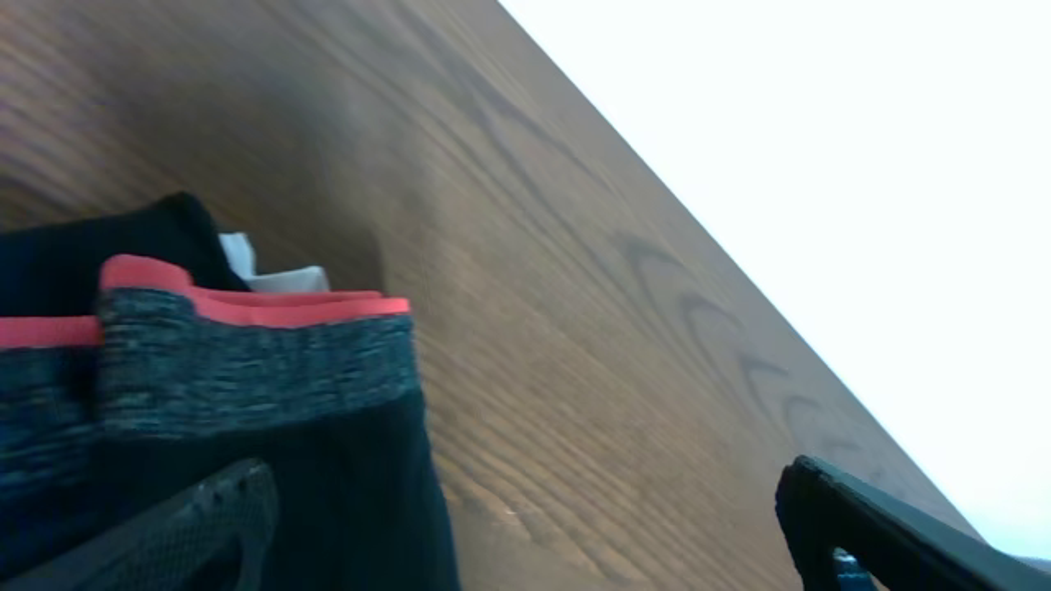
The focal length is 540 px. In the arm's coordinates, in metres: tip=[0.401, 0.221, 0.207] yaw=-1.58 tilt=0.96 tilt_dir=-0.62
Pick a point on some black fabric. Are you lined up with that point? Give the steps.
Black fabric: at (188, 245)
Going straight down, the gripper lands at: (239, 458)
Error right in the image ~ -0.040 m
Error up in the image ~ 0.093 m
Image right, in the arm's axes = (cos(yaw), sin(yaw)) = (cos(-1.58), sin(-1.58)) = (-0.009, -1.000)
Image up, in the arm's axes = (-sin(yaw), cos(yaw)) = (1.000, -0.009)
Move = error right * image right + error up * image up = -0.040 * (-0.009, -1.000) + 0.093 * (1.000, -0.009) = (0.093, 0.039) m
New position = tip + move = (0.401, 0.221) + (0.093, 0.039) = (0.494, 0.260) m
Length of the move = sqrt(0.093**2 + 0.039**2) = 0.101 m
Lined up (within 0.02 m)? 0.101 >= 0.02, so no
